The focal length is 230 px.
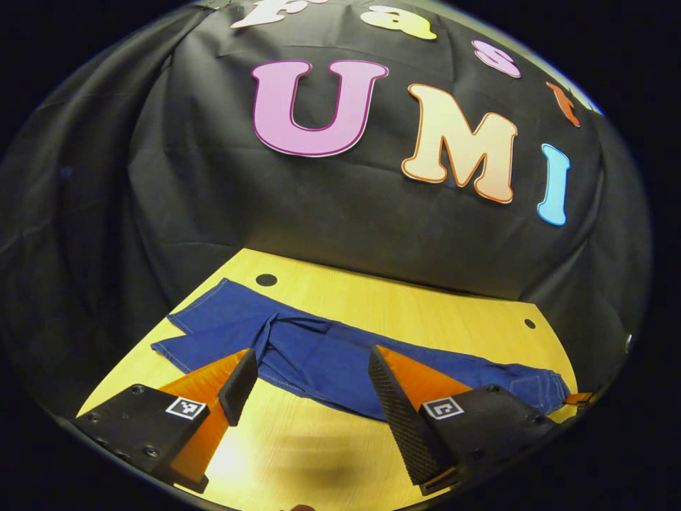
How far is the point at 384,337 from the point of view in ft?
1.448

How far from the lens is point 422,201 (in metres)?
0.495

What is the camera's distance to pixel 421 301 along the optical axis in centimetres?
59.0

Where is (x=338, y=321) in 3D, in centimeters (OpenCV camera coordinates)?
(-0.3, 14.8, 42.9)

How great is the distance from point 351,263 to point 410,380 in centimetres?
53.2

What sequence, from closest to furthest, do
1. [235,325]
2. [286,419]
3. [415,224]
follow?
[286,419] < [235,325] < [415,224]

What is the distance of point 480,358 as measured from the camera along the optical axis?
392mm

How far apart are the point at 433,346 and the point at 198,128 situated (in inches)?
33.73

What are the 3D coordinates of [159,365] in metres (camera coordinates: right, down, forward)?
(-0.301, 0.216, 0.248)

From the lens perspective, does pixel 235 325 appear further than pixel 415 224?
No

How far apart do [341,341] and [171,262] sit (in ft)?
2.102

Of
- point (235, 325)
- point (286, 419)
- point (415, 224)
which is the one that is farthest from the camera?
point (415, 224)

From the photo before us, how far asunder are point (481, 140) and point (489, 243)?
0.998ft

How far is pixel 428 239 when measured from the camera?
1.795ft

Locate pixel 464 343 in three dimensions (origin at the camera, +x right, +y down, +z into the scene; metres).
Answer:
(0.311, 0.240, 0.459)

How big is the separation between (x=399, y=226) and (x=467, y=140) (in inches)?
11.77

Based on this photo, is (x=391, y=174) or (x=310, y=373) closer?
(x=310, y=373)

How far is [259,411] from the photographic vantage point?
0.808 ft

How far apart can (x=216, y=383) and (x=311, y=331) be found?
1.081 ft

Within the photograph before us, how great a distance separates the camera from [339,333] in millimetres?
411

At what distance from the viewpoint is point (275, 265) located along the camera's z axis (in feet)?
2.042

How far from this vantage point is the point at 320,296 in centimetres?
53.9
